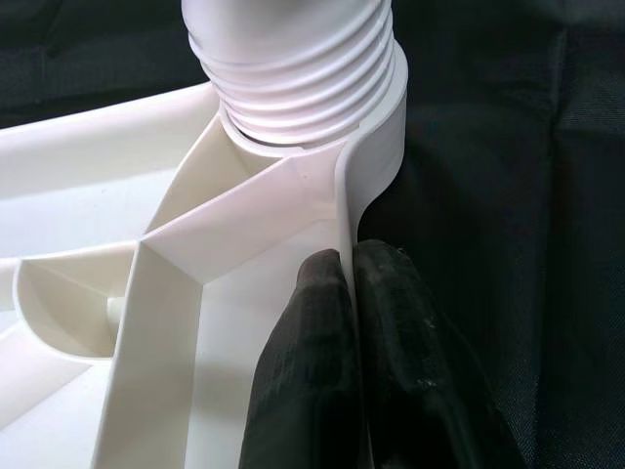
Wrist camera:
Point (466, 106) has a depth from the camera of 0.157 m.
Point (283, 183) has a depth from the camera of 0.124 m.
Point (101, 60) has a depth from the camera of 0.223 m.
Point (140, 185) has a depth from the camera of 0.198 m.
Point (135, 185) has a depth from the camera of 0.200 m.
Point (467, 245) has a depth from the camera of 0.131 m.
